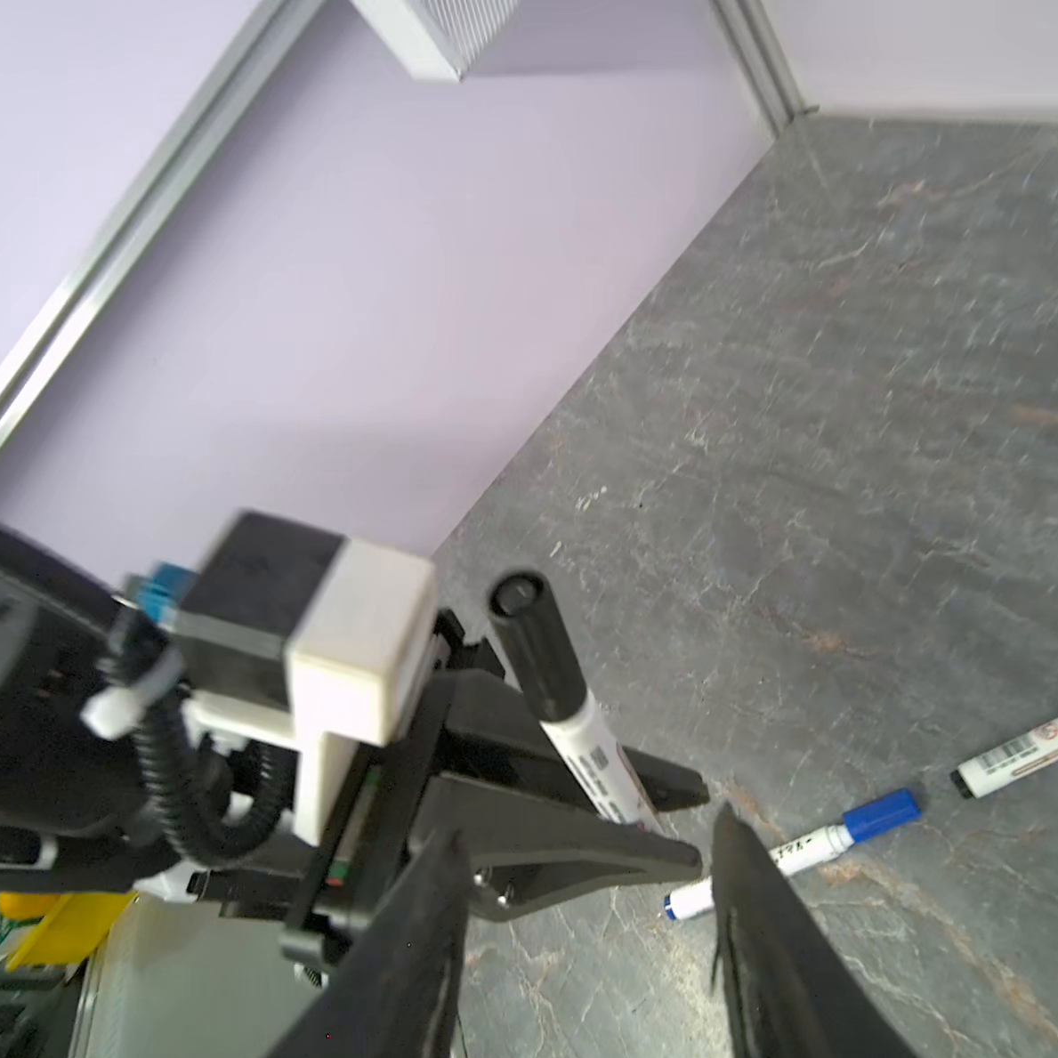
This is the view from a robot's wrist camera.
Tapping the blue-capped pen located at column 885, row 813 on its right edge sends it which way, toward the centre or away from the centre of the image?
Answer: Toward the centre
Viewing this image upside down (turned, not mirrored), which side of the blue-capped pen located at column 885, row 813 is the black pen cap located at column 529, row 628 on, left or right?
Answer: Right
